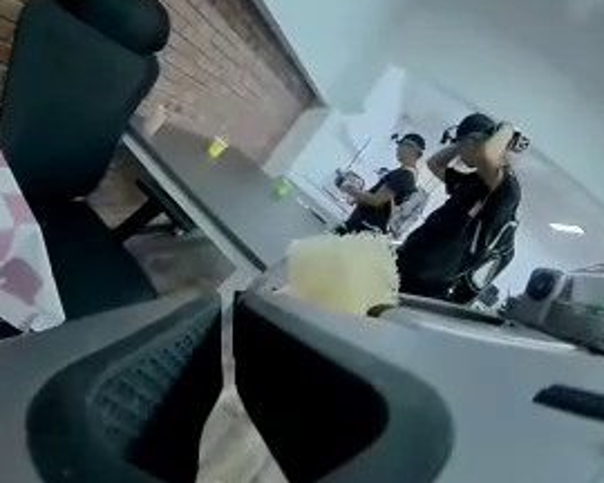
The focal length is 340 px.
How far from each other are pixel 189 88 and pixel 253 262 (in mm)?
909

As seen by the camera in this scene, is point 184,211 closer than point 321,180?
Yes

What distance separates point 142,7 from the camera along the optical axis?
73.1 centimetres

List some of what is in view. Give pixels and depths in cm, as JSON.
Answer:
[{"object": "sponge", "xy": [334, 273], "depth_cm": 14.6}]

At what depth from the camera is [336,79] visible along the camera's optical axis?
97.93 inches

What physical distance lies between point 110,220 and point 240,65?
1110 mm

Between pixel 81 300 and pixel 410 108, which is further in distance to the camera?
pixel 410 108

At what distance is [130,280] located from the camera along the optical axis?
1004mm

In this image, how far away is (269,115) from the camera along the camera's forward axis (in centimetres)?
230.4

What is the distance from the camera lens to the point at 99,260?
95.2 centimetres

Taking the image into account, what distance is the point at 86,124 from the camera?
0.84 metres

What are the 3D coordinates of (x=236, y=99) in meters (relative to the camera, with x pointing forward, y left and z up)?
(1.790, 0.365, 0.805)

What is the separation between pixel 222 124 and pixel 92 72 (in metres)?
1.16

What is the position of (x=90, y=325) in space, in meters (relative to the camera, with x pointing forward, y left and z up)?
(0.078, 0.052, -0.024)

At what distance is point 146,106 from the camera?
112.7cm

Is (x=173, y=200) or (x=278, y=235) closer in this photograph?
(x=173, y=200)

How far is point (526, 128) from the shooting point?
105.11 inches

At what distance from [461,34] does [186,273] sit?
9.954 ft
